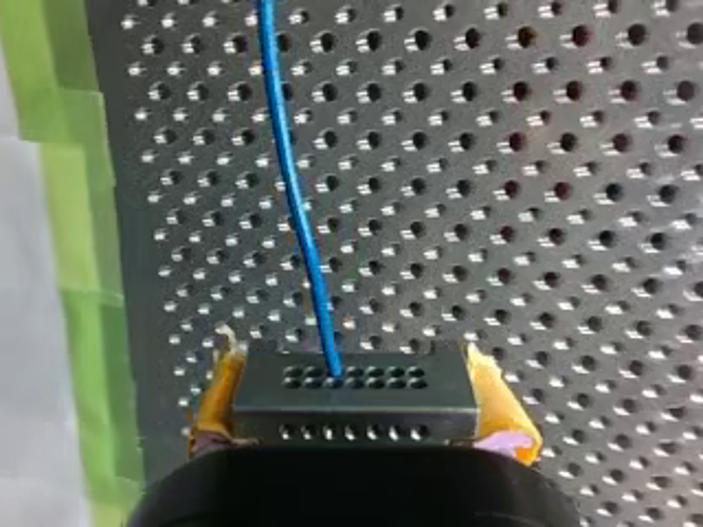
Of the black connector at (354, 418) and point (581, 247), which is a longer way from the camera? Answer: point (581, 247)
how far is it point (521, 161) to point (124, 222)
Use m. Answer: roughly 0.199 m
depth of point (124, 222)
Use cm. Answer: roughly 34.0 cm
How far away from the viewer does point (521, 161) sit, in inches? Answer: roughly 10.9 in
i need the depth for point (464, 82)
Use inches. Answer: roughly 10.7 in
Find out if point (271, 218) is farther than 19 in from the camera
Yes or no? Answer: no
